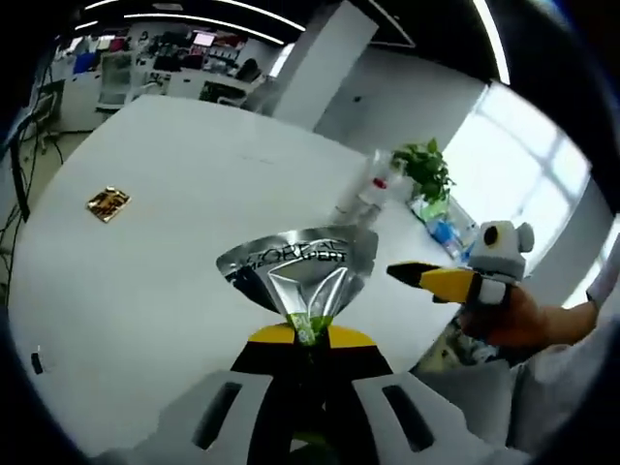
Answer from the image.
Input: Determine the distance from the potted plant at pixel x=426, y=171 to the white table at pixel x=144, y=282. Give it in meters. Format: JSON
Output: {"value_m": 1.123}
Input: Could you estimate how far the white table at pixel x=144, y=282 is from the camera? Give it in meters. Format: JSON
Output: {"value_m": 0.163}
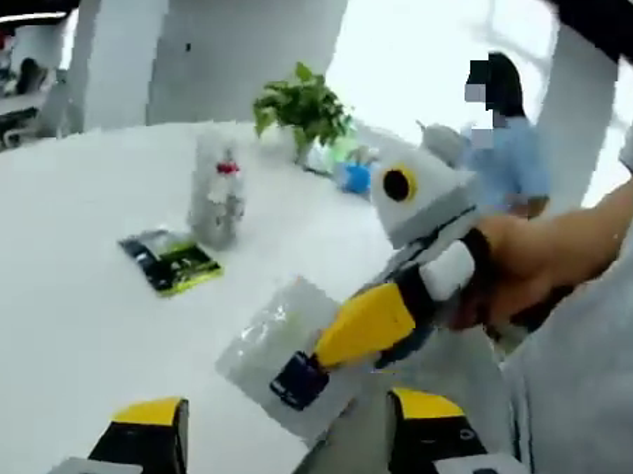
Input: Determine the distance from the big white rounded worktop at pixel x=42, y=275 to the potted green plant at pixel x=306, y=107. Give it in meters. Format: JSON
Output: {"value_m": 0.974}
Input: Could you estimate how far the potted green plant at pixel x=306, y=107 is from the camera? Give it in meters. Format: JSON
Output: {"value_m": 1.023}
